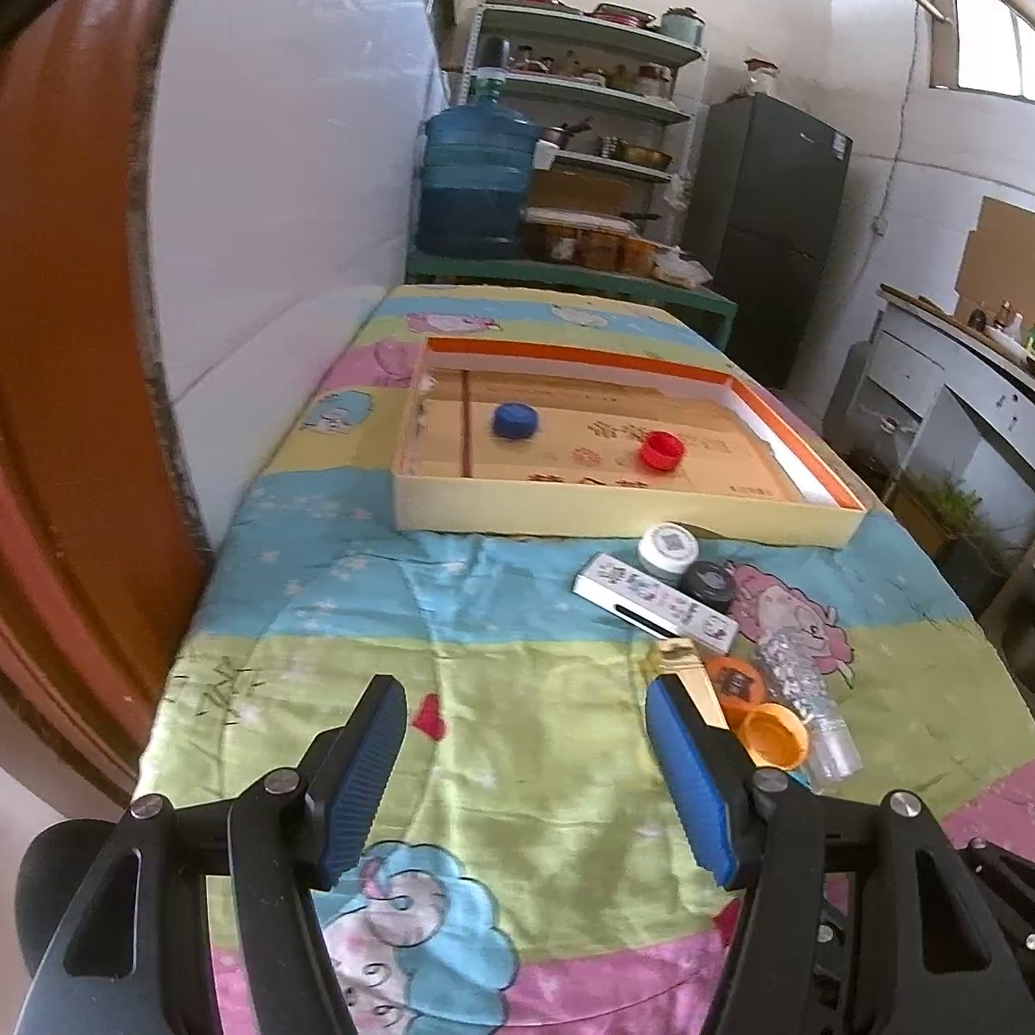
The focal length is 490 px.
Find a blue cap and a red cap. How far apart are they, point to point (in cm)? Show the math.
Blue cap: pixel (513, 420), depth ≈ 31.2 cm
Red cap: pixel (663, 452), depth ≈ 33.5 cm
Gap in the image plane ≈ 10.7 cm
Depth gap = 33.5 − 31.2 = 2.3 cm
Straight-line distance = √(gap in the image plane² + depth gap²) = √(10.7² + 2.3²) = 10.9 cm
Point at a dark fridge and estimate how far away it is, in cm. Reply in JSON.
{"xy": [773, 231], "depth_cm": 161.5}
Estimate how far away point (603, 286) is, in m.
1.01
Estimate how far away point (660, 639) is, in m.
0.21
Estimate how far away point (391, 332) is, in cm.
49.9
